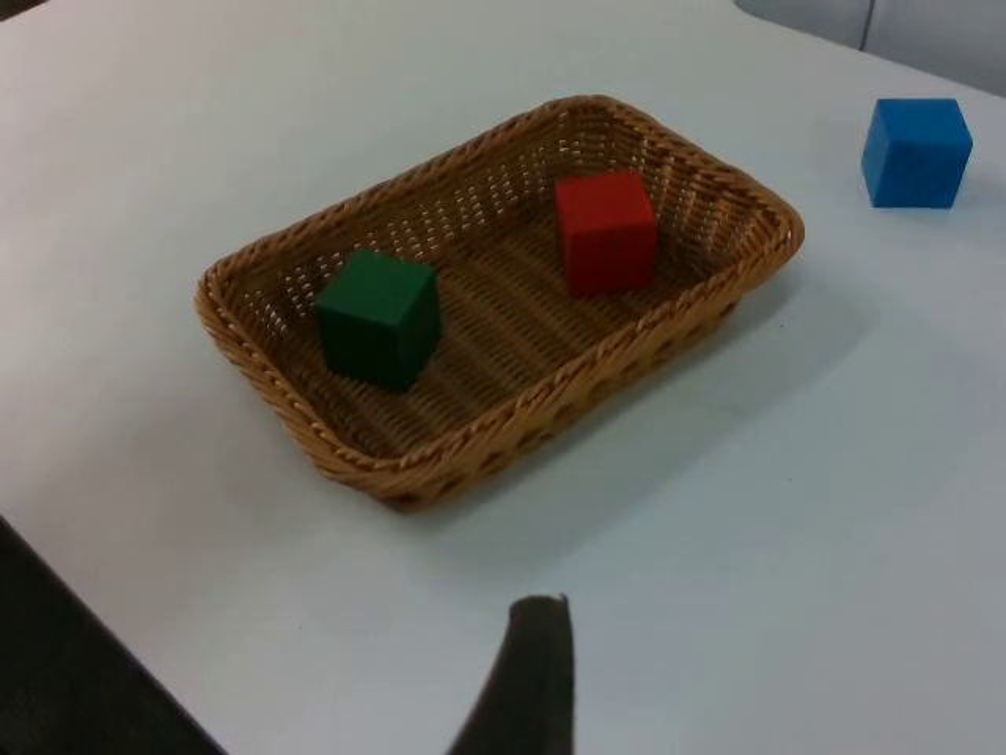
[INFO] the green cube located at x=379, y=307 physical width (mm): 71
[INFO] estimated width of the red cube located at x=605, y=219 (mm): 53
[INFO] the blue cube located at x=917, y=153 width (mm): 66
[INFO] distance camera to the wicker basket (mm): 533
